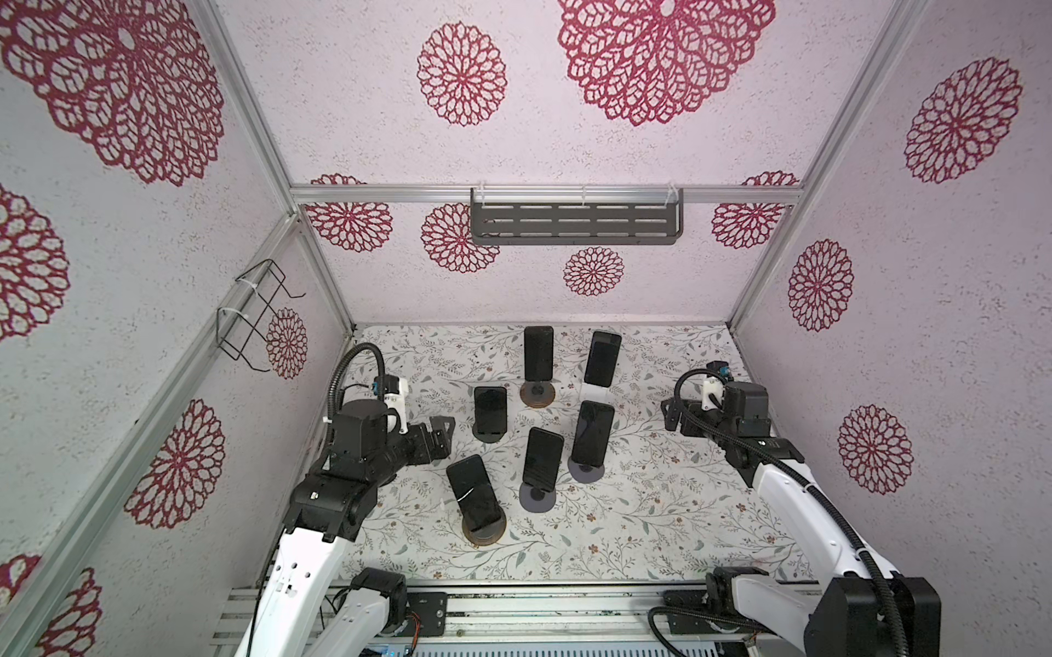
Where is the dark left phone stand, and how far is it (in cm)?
(487, 432), 96.2 cm
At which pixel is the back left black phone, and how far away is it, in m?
(538, 347), 0.994 m
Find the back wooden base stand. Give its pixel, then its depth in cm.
(535, 394), 107.4 cm
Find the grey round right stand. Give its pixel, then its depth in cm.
(583, 472), 93.7 cm
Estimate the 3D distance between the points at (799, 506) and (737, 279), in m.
0.837
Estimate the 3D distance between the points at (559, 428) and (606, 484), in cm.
17.8
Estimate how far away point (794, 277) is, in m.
1.027
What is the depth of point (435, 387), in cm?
109.2
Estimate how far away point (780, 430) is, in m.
1.063
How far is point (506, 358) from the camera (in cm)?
116.1
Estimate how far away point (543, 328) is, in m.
0.965
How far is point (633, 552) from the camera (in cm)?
82.8
